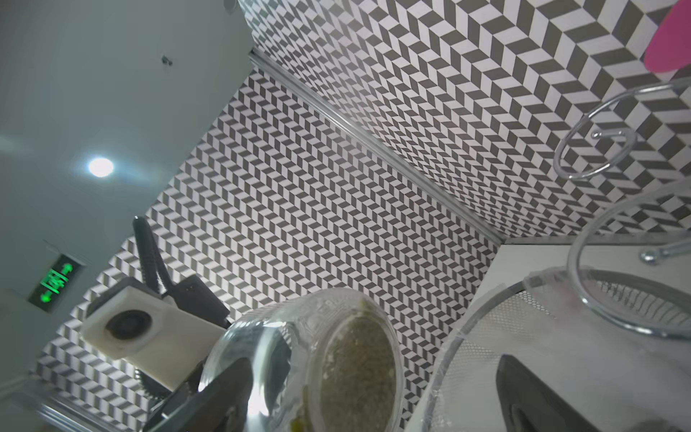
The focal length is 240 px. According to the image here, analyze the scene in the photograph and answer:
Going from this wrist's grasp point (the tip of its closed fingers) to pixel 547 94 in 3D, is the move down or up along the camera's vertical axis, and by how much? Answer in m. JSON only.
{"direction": "up", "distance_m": 0.203}

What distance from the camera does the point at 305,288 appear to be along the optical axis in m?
0.698

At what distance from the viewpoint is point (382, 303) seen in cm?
72.7

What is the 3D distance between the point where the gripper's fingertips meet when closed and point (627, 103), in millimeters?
385

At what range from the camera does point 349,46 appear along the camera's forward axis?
1.511ft

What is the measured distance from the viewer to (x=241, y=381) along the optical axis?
0.285 feet

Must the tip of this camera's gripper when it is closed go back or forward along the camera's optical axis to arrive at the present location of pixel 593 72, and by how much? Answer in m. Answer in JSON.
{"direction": "forward", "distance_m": 0.165}

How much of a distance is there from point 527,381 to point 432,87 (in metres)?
0.445

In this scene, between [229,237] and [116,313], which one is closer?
[116,313]

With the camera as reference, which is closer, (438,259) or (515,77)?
(515,77)

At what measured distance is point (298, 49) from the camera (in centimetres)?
57.5

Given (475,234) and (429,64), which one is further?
(475,234)

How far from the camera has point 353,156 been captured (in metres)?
0.737

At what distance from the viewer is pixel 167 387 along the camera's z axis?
0.599 feet

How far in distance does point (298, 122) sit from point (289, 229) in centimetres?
30.0

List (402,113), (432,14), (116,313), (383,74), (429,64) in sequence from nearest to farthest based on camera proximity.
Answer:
(116,313)
(432,14)
(429,64)
(383,74)
(402,113)

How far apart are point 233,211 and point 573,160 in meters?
0.752

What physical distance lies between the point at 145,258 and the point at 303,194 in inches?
19.54

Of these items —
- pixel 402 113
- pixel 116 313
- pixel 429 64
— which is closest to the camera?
pixel 116 313

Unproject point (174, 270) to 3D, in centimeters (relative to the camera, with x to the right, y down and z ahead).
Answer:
(-48.7, 12.5, 65.8)

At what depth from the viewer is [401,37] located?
371 mm

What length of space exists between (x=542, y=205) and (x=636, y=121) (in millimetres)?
266

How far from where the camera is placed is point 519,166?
463 mm

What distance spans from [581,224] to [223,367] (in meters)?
0.654

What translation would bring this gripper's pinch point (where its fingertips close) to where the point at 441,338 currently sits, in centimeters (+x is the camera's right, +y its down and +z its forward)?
(26.9, 28.2, 64.2)

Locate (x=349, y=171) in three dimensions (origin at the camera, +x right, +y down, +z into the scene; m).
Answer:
(-0.009, -0.140, 0.734)

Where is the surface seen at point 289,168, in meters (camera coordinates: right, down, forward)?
(-0.185, -0.145, 0.714)
